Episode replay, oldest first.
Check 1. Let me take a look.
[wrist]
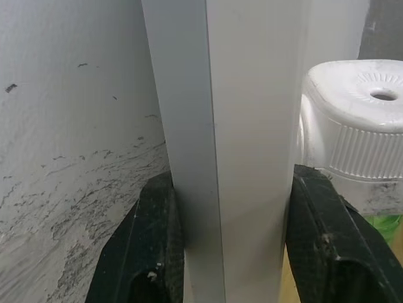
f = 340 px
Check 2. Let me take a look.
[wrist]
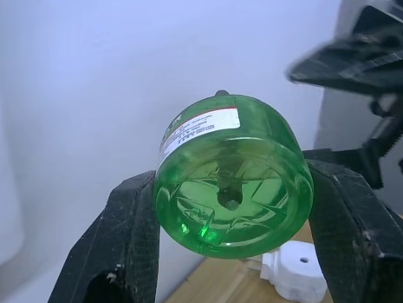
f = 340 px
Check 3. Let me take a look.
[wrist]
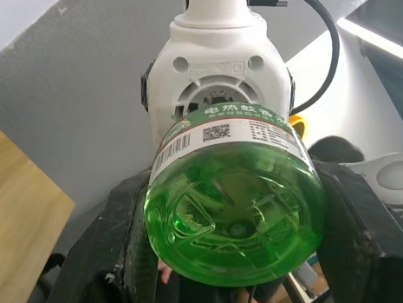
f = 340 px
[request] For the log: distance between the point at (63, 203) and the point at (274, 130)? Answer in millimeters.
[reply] 498mm
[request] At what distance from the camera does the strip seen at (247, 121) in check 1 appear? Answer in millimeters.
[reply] 68mm
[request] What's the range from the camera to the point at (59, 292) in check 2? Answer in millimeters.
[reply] 61mm
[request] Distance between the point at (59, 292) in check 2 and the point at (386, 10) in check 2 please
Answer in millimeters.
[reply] 165mm
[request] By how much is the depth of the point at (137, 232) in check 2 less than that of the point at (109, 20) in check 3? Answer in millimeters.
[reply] 555mm
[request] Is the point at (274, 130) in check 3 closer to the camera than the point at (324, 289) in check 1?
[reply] No
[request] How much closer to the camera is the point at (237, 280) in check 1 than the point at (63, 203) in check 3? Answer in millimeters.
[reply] 427mm
